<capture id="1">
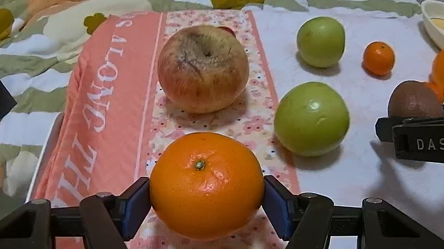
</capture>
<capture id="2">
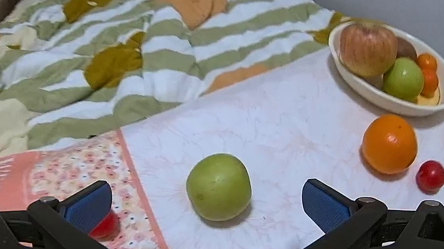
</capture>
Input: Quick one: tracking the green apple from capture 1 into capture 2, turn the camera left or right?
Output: Left.
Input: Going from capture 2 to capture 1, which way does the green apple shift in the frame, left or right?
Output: Right.
